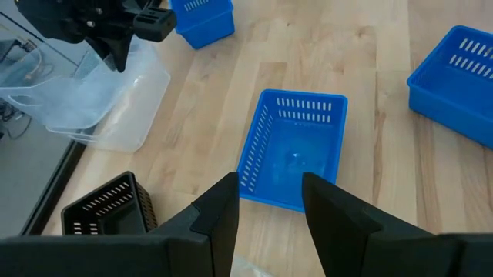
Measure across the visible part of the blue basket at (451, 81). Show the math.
True size ~ 12.3 cm
Edge pixels: (450, 31), (450, 128)
Size in pixels = 128 - 31 = 97 px
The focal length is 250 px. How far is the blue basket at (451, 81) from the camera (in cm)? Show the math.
Distance = focal length * true size / size in pixels = 250 * 12.3 / 97 = 31.7 cm
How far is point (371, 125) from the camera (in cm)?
34.3
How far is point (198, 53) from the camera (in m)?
0.496
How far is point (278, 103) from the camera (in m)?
0.352
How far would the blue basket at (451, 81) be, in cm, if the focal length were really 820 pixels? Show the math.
Distance = focal length * true size / size in pixels = 820 * 12.3 / 97 = 104.0 cm
